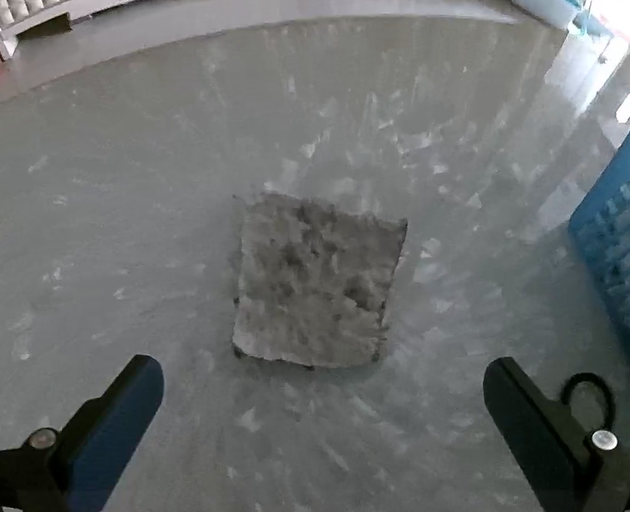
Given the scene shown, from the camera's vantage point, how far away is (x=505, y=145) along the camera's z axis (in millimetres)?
261

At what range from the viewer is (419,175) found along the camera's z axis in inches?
9.37

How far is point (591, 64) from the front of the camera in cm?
36.1

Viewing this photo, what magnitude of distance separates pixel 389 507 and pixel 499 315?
0.12m

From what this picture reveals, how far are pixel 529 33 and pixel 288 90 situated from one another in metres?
0.34

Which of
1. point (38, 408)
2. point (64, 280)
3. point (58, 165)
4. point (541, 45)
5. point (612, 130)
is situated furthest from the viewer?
point (541, 45)

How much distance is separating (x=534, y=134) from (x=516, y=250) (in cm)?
12.6

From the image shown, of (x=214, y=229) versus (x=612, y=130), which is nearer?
(x=214, y=229)

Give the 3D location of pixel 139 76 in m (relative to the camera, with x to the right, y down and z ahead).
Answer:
(-0.147, -0.149, 0.268)

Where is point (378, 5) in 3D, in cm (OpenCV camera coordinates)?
(22.6, -89.3, 113.5)

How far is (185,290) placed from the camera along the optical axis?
0.19 meters

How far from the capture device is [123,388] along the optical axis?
0.10m

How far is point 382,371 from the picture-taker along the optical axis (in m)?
0.18

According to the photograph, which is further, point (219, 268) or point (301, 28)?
point (301, 28)

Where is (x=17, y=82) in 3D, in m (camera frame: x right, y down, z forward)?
(-0.980, -0.558, 0.863)

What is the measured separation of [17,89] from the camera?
2.786 ft

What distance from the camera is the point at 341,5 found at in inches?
43.70

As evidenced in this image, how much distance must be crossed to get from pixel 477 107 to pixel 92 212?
300 millimetres

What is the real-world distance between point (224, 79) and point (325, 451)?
10.40 inches

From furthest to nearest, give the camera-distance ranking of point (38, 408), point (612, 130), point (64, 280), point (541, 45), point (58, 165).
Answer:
point (541, 45) > point (612, 130) > point (58, 165) > point (64, 280) > point (38, 408)

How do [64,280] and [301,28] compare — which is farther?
[301,28]

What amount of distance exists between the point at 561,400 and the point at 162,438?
0.707 ft

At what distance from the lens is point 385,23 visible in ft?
1.07
